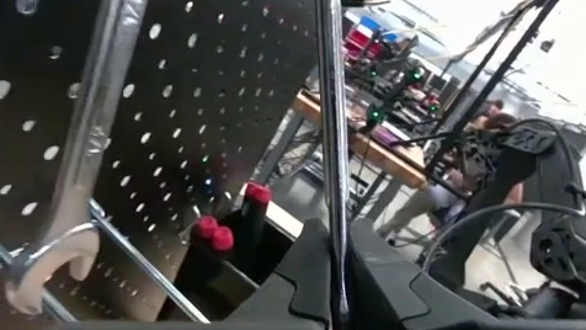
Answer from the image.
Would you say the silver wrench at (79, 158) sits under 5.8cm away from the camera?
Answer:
No
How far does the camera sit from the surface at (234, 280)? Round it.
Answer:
Maybe 28cm.
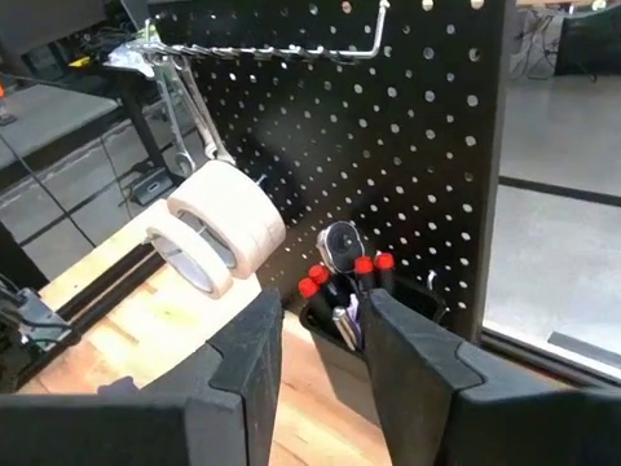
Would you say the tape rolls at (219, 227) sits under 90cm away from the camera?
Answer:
Yes
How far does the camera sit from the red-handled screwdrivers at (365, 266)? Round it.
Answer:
Maybe 35cm.
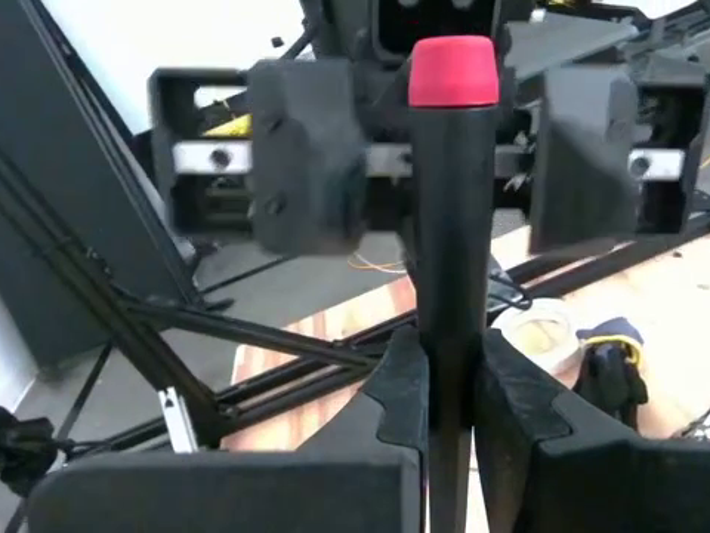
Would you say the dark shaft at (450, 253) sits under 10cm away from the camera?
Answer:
Yes
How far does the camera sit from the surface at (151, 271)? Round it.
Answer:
Maybe 269cm.
